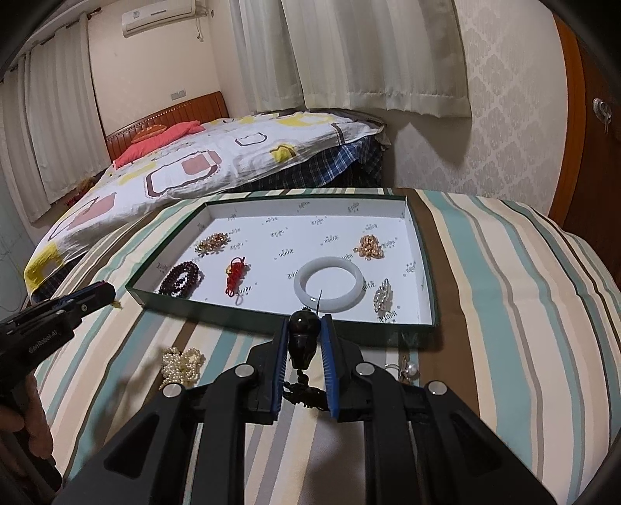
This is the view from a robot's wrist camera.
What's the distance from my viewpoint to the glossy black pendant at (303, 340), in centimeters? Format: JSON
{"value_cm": 10.9}
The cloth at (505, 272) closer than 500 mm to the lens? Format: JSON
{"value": true}
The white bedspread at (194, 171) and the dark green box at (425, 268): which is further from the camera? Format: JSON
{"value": "white bedspread"}
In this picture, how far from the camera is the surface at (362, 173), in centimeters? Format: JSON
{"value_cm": 99.2}
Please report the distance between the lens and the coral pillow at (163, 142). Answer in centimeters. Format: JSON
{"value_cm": 160.5}
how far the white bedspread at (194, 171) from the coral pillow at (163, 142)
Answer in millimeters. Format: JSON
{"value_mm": 1506}
